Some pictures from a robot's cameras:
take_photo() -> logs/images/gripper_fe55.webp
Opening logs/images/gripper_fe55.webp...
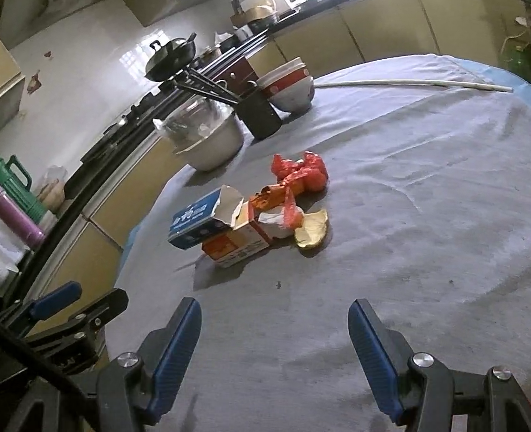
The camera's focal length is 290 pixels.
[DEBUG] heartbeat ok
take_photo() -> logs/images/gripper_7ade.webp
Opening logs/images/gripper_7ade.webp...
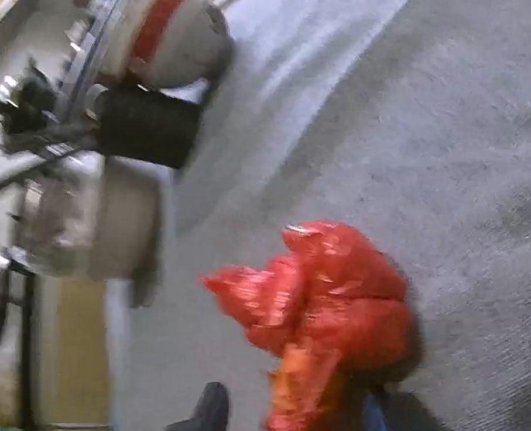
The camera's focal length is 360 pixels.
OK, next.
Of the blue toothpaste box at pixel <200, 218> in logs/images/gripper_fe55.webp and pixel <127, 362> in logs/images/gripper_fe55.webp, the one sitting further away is the blue toothpaste box at pixel <200, 218> in logs/images/gripper_fe55.webp.
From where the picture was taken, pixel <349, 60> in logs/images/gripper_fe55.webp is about 137.3 cm away.
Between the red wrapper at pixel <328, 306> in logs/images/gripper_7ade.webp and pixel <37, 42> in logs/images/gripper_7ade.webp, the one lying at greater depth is pixel <37, 42> in logs/images/gripper_7ade.webp.
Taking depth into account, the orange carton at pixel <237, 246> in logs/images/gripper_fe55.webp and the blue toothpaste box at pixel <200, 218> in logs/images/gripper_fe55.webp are 6.1 cm apart.
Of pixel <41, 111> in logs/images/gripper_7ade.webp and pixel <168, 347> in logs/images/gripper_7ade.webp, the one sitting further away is pixel <41, 111> in logs/images/gripper_7ade.webp.
